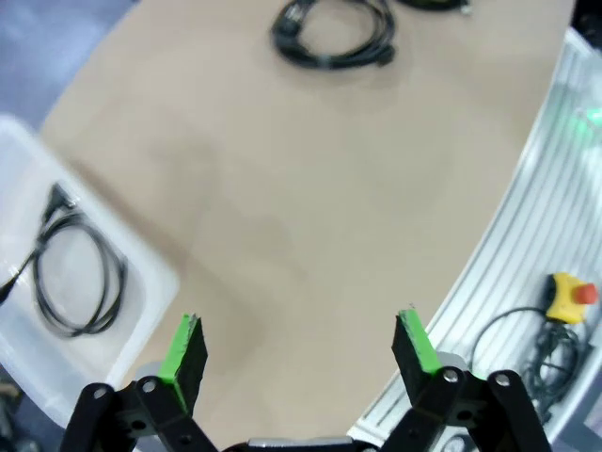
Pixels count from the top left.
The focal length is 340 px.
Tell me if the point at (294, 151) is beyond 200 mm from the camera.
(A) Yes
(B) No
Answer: A
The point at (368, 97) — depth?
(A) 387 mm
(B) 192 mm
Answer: A
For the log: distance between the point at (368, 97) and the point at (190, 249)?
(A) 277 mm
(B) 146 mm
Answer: A
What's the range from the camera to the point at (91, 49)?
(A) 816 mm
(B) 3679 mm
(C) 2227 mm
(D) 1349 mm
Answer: D
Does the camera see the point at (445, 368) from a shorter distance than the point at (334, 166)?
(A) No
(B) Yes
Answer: B
